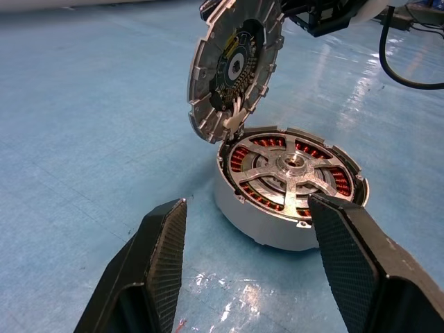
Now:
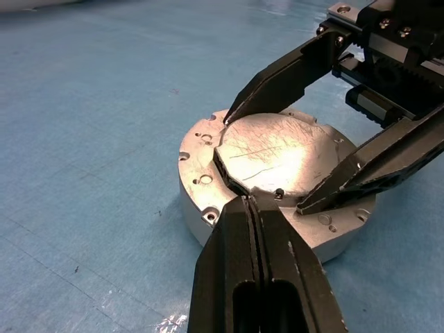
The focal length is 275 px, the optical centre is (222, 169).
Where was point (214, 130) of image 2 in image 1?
moved
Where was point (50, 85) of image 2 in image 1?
[93, 81]
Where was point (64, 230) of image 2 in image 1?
[117, 202]
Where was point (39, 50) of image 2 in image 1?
[80, 48]
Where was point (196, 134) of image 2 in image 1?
moved
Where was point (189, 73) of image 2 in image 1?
hidden
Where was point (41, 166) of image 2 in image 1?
[93, 150]
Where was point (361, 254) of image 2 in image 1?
hidden
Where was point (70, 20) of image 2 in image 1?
[105, 21]
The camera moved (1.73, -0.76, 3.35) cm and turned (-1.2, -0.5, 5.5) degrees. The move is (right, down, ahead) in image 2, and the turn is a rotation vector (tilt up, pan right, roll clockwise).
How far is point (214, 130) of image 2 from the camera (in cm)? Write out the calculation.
In image 1: it moved, so can't triangulate
Estimated depth ≈ 15.0 cm
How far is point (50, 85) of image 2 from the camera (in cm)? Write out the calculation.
In image 1: (93, 81)
Lens distortion: small
With the camera's turn undone = (93, 81) rotated by (1.2, 0.5, -5.5) degrees = (87, 88)
Parallax in x = 87 - 50 = 37 px
Pixels from centre = 87 - 222 = -135 px
Depth = (focal length · move right - pixels from centre · move ahead) / parallax = (275 · 1.73 - (-135) · 3.35) / 37 = (475.75 - (-452.25)) / 37 = 928 / 37 = 25.1 cm
